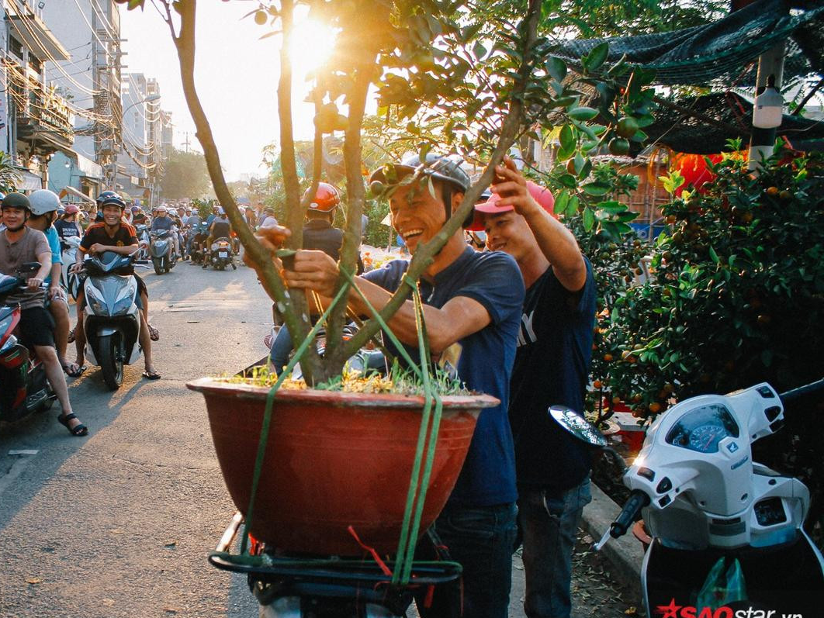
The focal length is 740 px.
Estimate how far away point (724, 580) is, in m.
1.993
